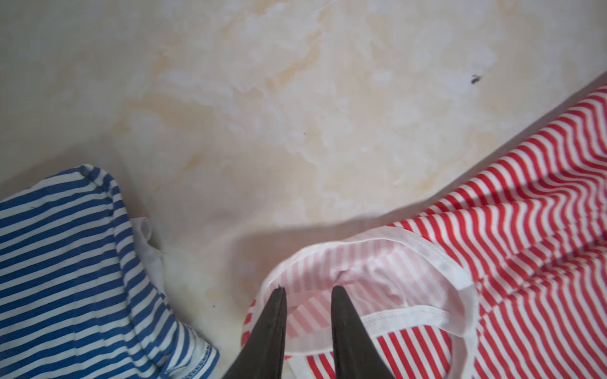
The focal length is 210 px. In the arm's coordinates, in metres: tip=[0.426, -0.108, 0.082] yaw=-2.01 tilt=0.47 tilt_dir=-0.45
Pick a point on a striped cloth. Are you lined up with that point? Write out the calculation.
Striped cloth: at (89, 322)
Where the gripper would land: (303, 256)
Error right in the image ≈ -0.139 m
Error up in the image ≈ -0.032 m
Image right, in the arm's axes = (cos(yaw), sin(yaw)) = (cos(-2.01), sin(-2.01)) = (-0.425, -0.905)
Image up, in the arm's axes = (-sin(yaw), cos(yaw)) = (0.905, -0.425)
Move = error right × image right + error up × image up = -0.139 × (-0.425, -0.905) + (-0.032) × (0.905, -0.425) = (0.030, 0.139) m
New position = tip + move = (0.426, -0.108) + (0.030, 0.139) = (0.456, 0.031) m
Distance to move = √(0.030² + 0.139²) = 0.142 m
Lined up (within 0.02 m)? 0.142 ≥ 0.02, so no
